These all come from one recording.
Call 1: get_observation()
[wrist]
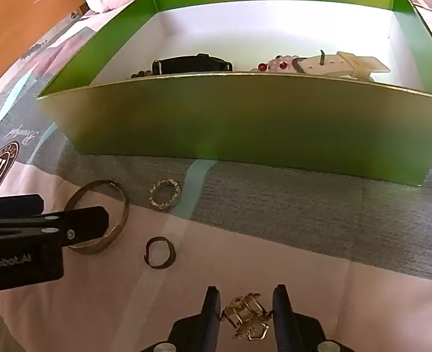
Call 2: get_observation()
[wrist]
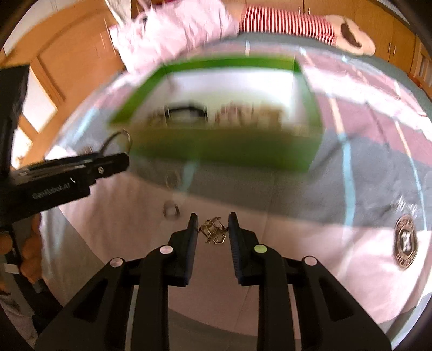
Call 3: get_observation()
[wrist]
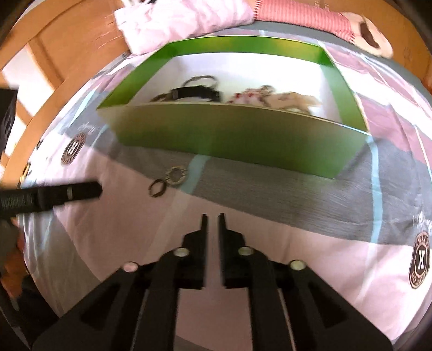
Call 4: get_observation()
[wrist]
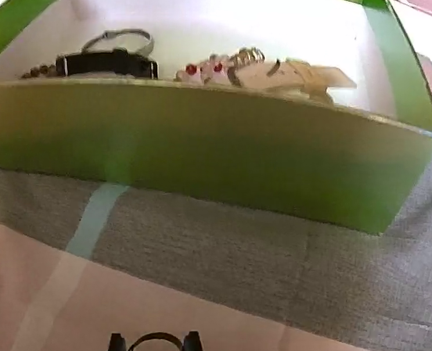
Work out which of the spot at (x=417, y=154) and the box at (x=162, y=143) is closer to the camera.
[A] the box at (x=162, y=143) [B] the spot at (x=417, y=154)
B
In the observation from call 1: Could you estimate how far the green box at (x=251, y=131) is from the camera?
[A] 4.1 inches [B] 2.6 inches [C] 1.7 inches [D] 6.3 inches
D
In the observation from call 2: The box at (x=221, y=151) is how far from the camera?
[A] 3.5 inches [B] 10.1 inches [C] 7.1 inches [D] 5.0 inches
C
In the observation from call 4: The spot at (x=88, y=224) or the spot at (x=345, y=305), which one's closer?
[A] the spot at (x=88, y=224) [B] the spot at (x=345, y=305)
B
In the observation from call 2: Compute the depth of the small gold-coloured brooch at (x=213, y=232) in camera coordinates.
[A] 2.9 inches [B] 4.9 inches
B
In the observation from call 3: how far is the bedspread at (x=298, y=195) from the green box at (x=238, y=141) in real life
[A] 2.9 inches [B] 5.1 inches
A
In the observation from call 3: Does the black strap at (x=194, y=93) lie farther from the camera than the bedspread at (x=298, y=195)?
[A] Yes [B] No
A
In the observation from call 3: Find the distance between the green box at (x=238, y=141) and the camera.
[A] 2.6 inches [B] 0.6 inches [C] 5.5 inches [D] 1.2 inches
C
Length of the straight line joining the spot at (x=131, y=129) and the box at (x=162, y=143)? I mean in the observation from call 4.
0.6 inches
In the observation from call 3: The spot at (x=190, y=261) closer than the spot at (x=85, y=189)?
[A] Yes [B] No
A
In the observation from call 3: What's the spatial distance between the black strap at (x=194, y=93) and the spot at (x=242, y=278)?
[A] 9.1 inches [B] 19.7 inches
A
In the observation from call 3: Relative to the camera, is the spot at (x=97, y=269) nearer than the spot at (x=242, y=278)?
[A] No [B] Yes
A
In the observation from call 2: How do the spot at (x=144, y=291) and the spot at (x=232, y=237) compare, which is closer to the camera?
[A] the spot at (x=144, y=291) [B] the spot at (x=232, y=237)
A
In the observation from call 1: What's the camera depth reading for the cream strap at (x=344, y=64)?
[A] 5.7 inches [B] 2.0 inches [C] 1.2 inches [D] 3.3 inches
A
